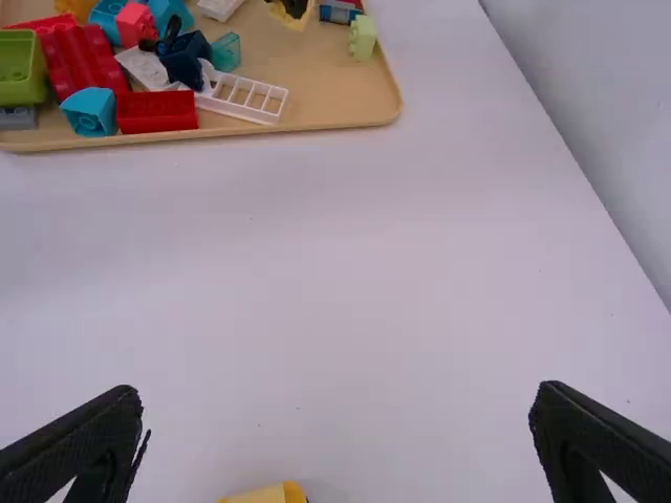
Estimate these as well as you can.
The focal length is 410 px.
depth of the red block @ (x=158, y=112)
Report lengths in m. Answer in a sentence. The red block @ (x=158, y=112) appears at a camera distance of 0.349m.
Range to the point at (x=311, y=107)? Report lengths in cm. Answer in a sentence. The point at (x=311, y=107) sits 41.1cm from the camera.
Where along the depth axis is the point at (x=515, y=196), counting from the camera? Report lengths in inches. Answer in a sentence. The point at (x=515, y=196) sits 15.8in from the camera.
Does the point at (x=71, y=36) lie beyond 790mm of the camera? no
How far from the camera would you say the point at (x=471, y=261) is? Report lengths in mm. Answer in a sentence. In camera coordinates, the point at (x=471, y=261) has a depth of 358mm.
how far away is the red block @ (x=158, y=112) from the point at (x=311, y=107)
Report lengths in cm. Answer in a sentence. The segment joining the point at (x=311, y=107) and the red block @ (x=158, y=112) has a length of 14.4cm.
